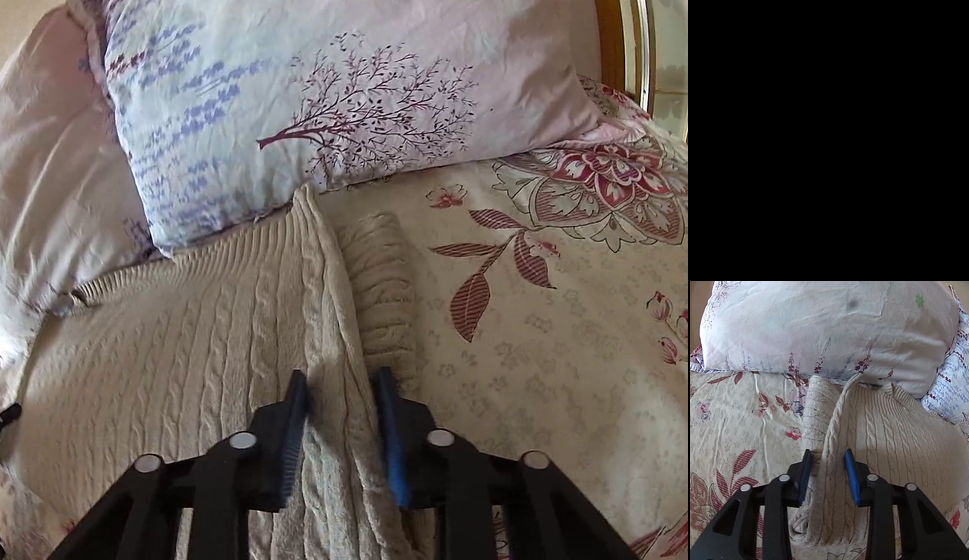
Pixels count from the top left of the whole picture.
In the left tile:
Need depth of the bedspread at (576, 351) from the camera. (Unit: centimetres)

about 11.1 cm

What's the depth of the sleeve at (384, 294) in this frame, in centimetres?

about 14.8 cm

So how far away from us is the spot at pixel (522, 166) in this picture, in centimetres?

about 19.7 cm

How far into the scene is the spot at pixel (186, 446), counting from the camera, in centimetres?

about 11.9 cm

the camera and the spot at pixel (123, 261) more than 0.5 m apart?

no

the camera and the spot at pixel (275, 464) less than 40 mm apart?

no

